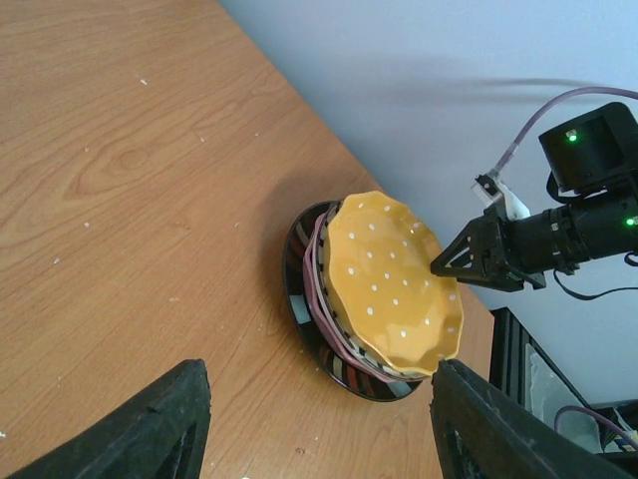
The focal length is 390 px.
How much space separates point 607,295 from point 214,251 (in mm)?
605

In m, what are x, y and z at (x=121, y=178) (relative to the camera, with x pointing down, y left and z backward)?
(-0.052, 0.163, -0.325)

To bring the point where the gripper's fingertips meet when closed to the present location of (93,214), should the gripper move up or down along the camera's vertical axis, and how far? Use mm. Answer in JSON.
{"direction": "up", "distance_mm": 55}

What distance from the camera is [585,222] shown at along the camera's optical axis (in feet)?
1.102

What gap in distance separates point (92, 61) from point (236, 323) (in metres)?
0.274

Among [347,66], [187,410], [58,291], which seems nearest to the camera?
[187,410]

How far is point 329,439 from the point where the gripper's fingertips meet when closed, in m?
0.289

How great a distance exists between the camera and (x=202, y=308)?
1.058 ft

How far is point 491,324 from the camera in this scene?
2.063ft

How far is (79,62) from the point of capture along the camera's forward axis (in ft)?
1.136

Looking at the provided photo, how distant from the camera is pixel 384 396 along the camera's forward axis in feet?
1.234

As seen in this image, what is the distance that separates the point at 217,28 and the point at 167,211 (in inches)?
11.45

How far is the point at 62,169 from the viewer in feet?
0.975

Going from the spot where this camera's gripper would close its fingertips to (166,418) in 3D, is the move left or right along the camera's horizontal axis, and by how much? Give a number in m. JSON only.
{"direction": "left", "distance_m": 0.029}

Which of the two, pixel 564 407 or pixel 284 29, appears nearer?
pixel 284 29

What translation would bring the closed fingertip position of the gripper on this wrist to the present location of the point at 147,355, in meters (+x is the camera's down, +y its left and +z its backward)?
(0.048, 0.123, -0.184)

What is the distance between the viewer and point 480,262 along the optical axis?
0.387 metres

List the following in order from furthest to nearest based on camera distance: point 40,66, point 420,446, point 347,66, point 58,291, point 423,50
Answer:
point 347,66
point 423,50
point 420,446
point 40,66
point 58,291

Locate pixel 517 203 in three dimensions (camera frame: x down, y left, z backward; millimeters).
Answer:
(-40, -216, -414)

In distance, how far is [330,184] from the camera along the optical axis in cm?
50.9

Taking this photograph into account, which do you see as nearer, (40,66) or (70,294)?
(70,294)

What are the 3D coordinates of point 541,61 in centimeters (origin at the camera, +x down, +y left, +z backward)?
(-21.7, -27.3, -46.6)

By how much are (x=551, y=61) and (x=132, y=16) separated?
48.2cm

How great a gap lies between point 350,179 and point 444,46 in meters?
0.206

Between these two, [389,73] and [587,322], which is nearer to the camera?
[389,73]

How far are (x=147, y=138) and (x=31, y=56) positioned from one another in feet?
0.348

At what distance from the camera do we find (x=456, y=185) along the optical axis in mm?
593
